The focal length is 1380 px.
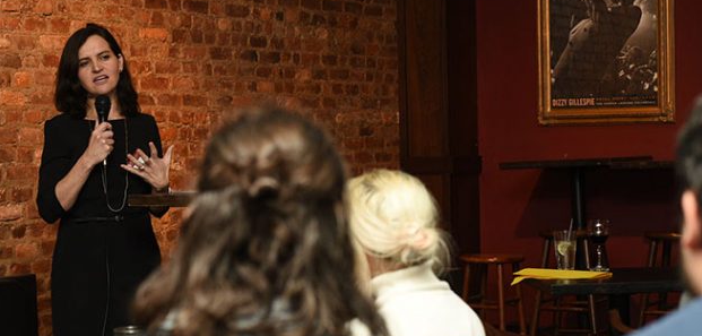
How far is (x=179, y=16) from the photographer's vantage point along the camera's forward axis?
6.92 metres

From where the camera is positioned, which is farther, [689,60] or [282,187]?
[689,60]

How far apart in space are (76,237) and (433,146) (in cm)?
422

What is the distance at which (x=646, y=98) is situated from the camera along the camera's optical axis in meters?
8.41

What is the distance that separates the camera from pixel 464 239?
28.5ft

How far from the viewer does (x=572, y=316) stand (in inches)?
335

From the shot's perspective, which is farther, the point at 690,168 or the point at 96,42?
the point at 96,42

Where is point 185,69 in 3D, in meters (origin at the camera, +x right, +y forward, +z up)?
(-0.83, 6.97, 0.49)

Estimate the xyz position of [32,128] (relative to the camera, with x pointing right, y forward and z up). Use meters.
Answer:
(-1.39, 6.01, 0.17)

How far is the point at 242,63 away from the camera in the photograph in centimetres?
737

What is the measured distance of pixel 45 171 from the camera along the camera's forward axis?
4674 millimetres

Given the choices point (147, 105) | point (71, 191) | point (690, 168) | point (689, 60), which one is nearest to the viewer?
point (690, 168)

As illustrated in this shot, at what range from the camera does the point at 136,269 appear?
4597 millimetres

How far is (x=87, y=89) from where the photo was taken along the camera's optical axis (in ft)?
15.5

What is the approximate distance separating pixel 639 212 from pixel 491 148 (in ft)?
3.43

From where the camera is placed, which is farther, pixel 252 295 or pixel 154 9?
pixel 154 9

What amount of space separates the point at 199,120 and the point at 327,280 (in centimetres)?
570

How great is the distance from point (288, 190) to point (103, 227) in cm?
325

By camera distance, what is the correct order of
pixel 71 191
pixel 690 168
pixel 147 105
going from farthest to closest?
pixel 147 105 → pixel 71 191 → pixel 690 168

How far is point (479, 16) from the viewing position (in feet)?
29.1

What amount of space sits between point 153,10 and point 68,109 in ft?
6.91

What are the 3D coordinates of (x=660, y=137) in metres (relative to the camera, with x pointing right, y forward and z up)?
(1.88, 8.42, 0.18)

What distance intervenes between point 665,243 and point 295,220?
6.85m
